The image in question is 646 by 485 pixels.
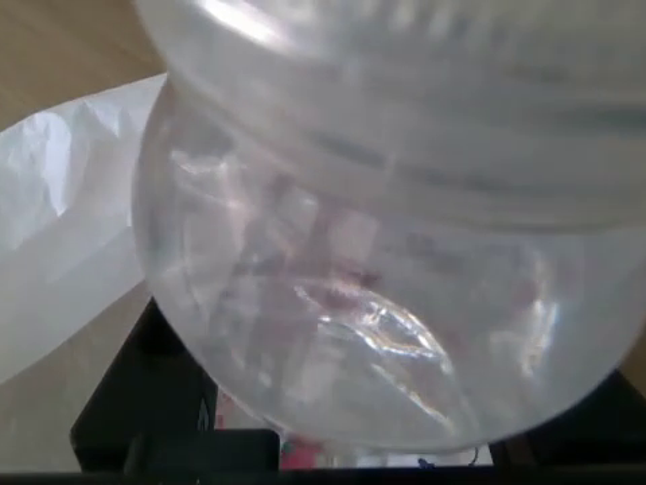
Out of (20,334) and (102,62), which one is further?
(102,62)

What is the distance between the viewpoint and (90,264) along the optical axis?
0.199 m

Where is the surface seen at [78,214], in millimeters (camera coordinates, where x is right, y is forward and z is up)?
(-111, 191, 13)

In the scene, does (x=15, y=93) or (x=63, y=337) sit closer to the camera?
(x=63, y=337)

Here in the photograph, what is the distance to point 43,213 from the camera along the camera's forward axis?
0.184m

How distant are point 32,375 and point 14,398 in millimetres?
11

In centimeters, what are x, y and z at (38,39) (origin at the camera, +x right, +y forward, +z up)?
(-24.4, 35.7, 17.4)

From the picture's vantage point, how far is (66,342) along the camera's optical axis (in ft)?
0.652

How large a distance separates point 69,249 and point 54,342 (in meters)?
0.044

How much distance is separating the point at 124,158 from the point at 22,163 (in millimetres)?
43

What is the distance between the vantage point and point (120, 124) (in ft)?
0.618

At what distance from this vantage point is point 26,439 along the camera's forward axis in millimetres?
181

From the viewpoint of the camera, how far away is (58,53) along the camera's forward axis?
13.73 inches

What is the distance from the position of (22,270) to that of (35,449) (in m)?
0.078

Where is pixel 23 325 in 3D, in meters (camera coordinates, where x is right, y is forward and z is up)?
(-0.133, 0.185, -0.037)

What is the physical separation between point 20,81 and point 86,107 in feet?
0.675

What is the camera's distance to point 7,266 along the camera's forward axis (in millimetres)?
178

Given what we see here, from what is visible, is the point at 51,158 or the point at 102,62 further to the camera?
the point at 102,62

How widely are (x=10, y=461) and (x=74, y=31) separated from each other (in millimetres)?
351

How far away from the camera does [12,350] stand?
183mm

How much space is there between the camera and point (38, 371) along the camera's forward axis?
19.2 cm
